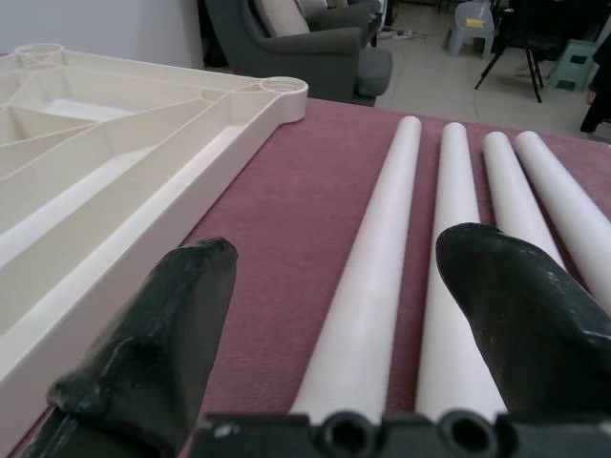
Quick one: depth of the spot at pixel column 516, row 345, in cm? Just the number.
7.1

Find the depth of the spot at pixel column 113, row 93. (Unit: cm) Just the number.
40.3

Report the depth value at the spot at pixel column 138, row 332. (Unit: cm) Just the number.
5.9

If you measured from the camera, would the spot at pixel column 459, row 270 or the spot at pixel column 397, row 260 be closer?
spot at pixel column 459, row 270

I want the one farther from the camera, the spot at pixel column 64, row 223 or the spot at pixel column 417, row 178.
spot at pixel column 417, row 178

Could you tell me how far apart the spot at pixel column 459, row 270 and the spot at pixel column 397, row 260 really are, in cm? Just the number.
11.0

